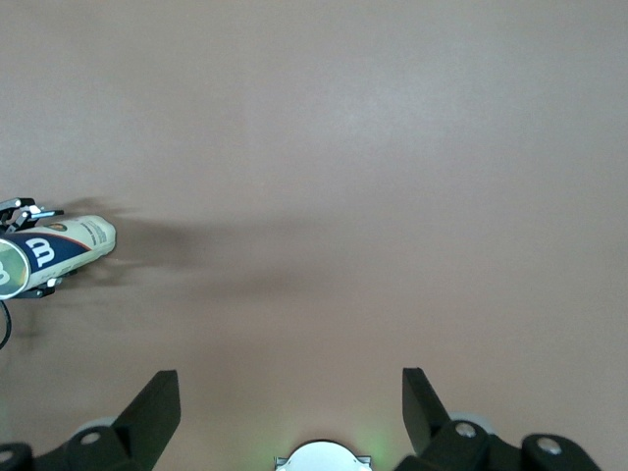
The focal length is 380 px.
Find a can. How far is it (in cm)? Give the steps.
Location: (37, 254)
Opposite edges: (41, 225), (62, 275)
Apparent size = √((62 − 41)² + (275 − 225)²) = 54 px
Actual size ≈ 7.2 cm
Depth = focal length × actual size ÷ apparent size = 380 × 7.2 ÷ 54 = 50.7 cm
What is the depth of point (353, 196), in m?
0.63
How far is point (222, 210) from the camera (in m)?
0.64
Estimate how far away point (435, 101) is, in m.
0.59
